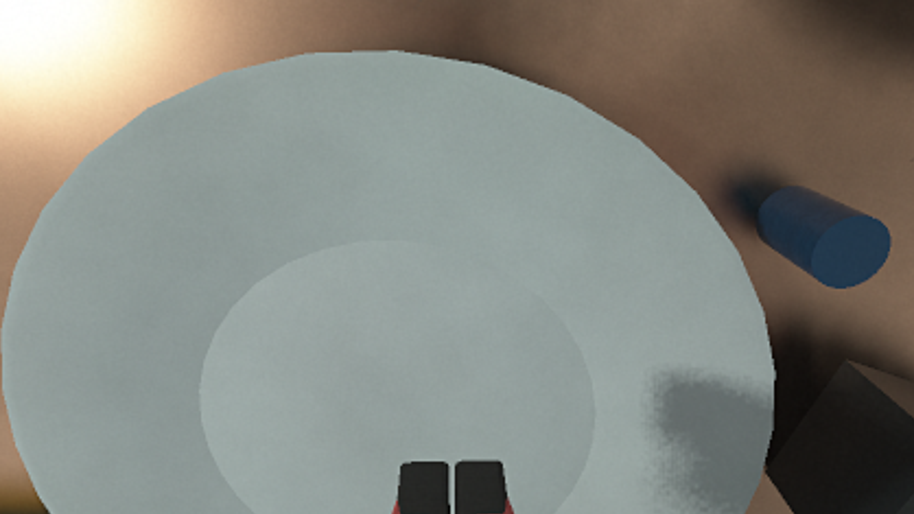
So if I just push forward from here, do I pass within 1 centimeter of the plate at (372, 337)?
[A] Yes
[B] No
[B] No
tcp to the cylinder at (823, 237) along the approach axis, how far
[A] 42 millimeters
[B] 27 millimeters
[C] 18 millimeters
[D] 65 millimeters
[A] 42 millimeters
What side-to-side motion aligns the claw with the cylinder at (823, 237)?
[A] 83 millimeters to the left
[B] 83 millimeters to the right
[B] 83 millimeters to the right
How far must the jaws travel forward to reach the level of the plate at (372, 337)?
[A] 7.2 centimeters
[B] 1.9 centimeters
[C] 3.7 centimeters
[A] 7.2 centimeters
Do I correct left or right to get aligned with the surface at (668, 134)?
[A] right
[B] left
[A] right
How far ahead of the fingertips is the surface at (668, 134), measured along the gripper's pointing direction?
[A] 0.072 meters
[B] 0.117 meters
[A] 0.072 meters
